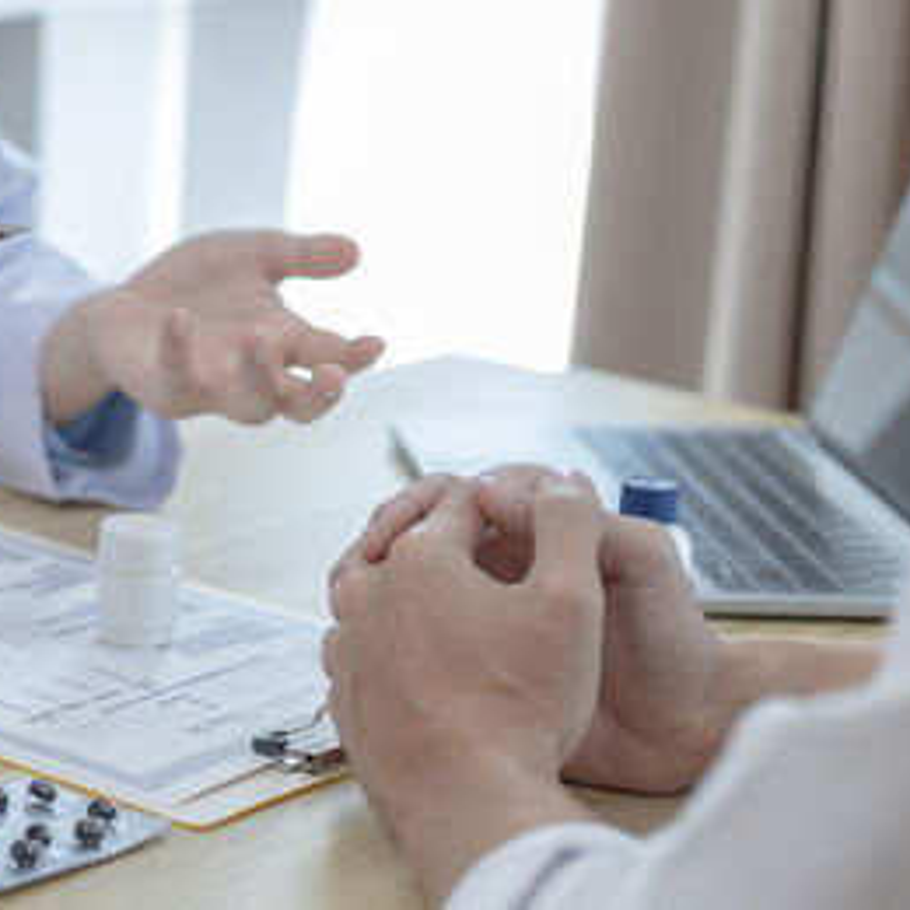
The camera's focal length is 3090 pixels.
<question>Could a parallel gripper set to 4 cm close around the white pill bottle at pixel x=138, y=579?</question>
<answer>Yes.</answer>
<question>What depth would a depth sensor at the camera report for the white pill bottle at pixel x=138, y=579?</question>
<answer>The camera is 110.9 cm from the white pill bottle at pixel x=138, y=579.</answer>
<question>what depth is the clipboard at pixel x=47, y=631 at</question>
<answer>Close to 113.3 cm.</answer>
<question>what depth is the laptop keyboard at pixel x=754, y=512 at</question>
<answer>The laptop keyboard at pixel x=754, y=512 sits about 127.5 cm away.</answer>
